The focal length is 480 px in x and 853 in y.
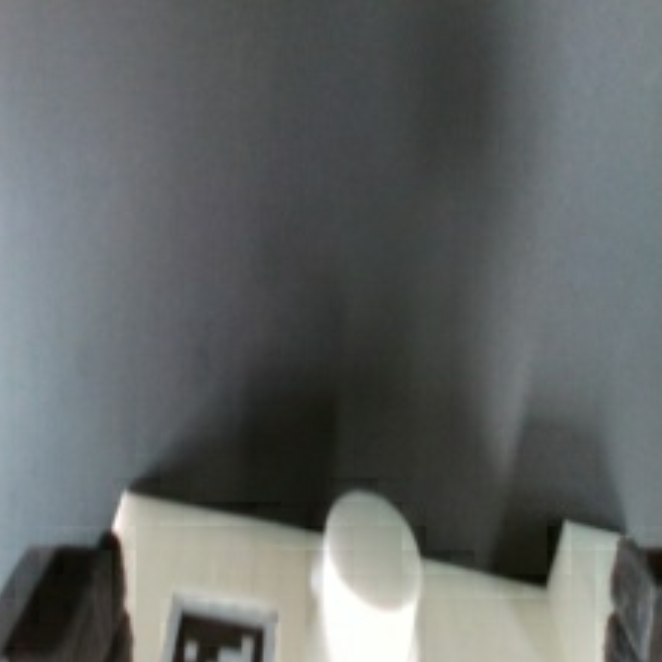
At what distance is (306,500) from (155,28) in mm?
75

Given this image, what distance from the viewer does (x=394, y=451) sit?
12.7cm

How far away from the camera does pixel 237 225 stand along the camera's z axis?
0.360 feet

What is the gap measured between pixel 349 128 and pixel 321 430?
4.5 centimetres

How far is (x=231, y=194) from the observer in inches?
4.25

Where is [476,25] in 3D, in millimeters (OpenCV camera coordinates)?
(30, -36, 99)

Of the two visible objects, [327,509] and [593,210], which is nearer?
[593,210]

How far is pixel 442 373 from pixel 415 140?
0.115 feet

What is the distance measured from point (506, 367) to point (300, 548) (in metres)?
0.060

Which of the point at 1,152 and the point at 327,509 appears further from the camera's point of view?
the point at 327,509

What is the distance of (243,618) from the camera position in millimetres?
114

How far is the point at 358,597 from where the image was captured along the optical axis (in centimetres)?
9.2

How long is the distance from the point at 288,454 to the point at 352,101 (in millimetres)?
55

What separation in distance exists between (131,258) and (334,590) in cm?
6.3

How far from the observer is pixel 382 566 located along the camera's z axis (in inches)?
3.72

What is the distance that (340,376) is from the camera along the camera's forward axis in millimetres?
121

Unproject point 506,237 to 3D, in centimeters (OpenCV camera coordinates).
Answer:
(4.1, -1.2, 11.2)

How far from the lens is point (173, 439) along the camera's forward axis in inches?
4.90

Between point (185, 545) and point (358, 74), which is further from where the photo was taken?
point (185, 545)

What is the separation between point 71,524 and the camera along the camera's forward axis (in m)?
0.131

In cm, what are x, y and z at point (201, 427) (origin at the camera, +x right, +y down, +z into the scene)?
(-3.4, 1.4, 12.4)
